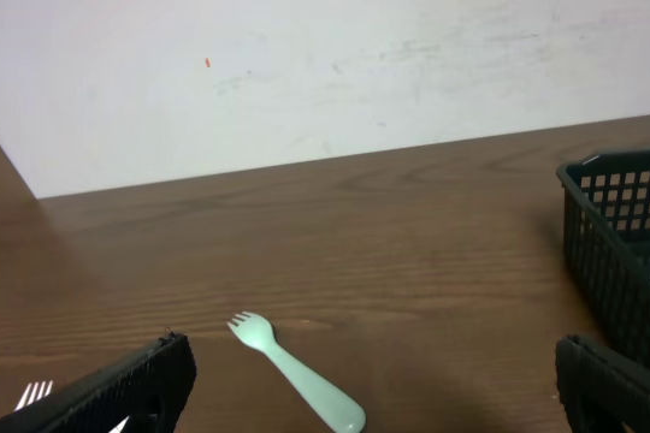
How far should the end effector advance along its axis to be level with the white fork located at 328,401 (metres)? 0.111m
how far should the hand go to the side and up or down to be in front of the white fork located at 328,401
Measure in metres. 0.028m left, then 0.156m down
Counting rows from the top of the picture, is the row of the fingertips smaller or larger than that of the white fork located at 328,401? smaller
